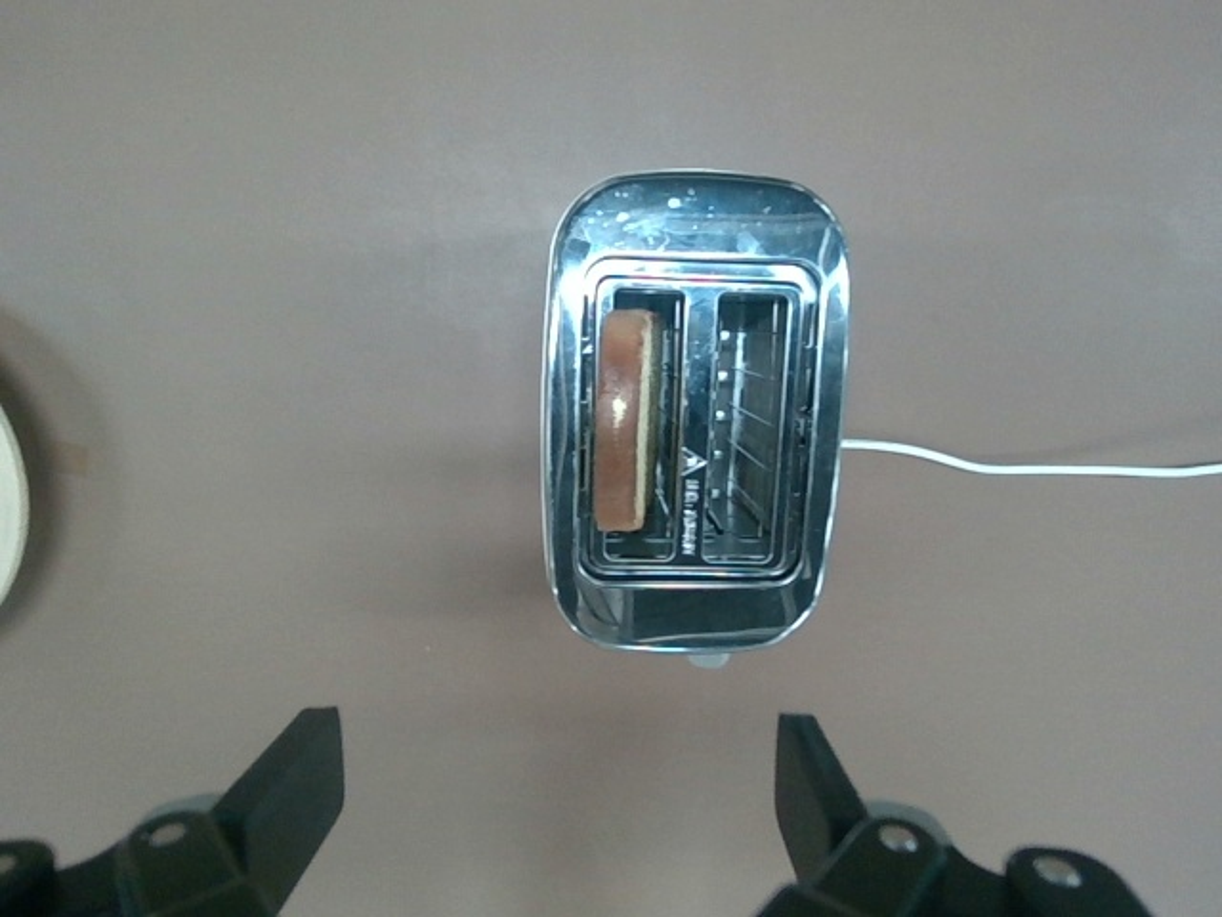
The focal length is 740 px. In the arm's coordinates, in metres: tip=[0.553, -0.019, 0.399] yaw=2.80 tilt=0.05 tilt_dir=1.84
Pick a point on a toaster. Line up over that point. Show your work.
Toaster: at (692, 209)
Spot straight below the gripper: (579, 511)
Error right in the image ~ 0.058 m
Error up in the image ~ 0.150 m
Image right, in the arm's axes = (cos(yaw), sin(yaw)) = (cos(2.80), sin(2.80)) = (-0.942, 0.335)
Image up, in the arm's axes = (-sin(yaw), cos(yaw)) = (-0.335, -0.942)
Move = error right * image right + error up * image up = 0.058 * (-0.942, 0.335) + 0.150 * (-0.335, -0.942) = (-0.105, -0.122) m
Target = tip + move = (0.553, -0.019) + (-0.105, -0.122) = (0.448, -0.141) m
Length of the move = sqrt((-0.105)**2 + (-0.122)**2) = 0.161 m
Lined up already (within 0.02 m)? 0.161 >= 0.02, so no
